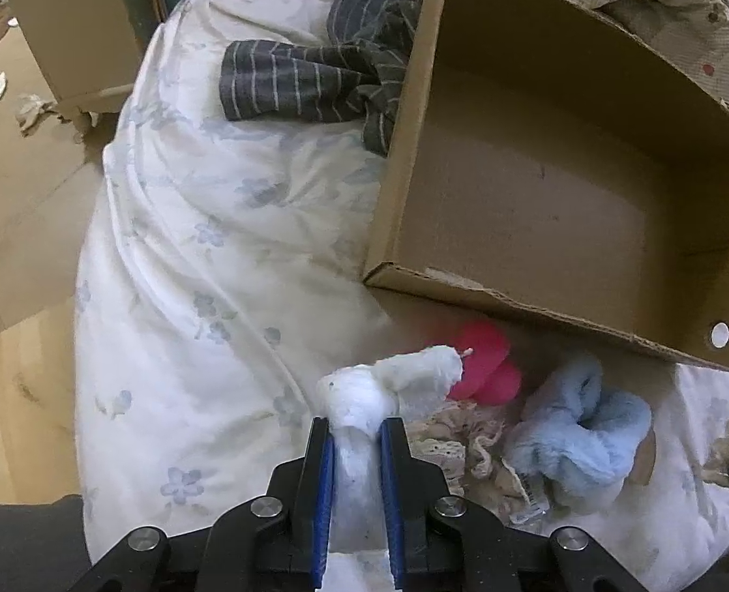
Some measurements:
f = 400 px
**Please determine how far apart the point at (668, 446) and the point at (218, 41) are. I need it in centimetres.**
Between the point at (668, 446) and the point at (218, 41), the distance is 53.6 centimetres.

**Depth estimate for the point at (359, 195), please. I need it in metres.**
From where the picture was taken, the point at (359, 195) is about 0.264 metres away.

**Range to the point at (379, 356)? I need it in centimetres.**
Relative to the camera, the point at (379, 356) sits at a depth of 22.2 centimetres.

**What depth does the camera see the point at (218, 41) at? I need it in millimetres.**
Measured from the camera, the point at (218, 41) is 320 millimetres away.

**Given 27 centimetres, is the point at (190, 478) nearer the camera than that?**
Yep.

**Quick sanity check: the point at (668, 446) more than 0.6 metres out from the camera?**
Nope.

